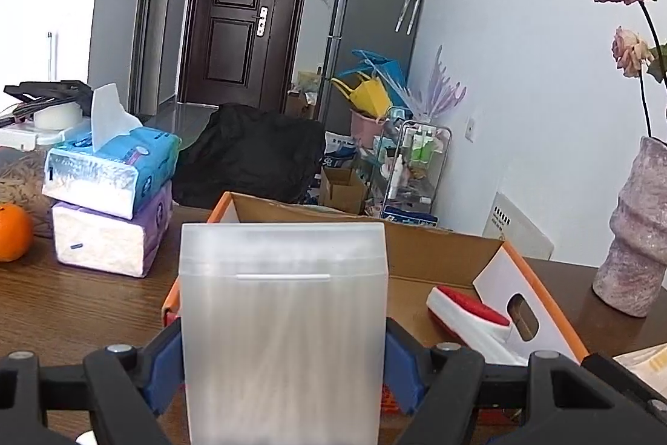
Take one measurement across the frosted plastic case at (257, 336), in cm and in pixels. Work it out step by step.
Physical size: about 5.4 cm
Edge pixels: (180, 335), (384, 339)
Apparent size = sqrt((384 - 180)^2 + (339 - 335)^2) = 204 px
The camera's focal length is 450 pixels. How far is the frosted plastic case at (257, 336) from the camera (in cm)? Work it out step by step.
Depth = focal length * physical size / apparent size = 450 * 5.4 / 204 = 11.9 cm
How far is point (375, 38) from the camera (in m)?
2.74
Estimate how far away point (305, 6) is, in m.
4.14
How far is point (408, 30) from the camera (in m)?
2.70
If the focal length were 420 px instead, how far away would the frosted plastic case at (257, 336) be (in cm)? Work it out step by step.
Depth = focal length * physical size / apparent size = 420 * 5.4 / 204 = 11.1 cm
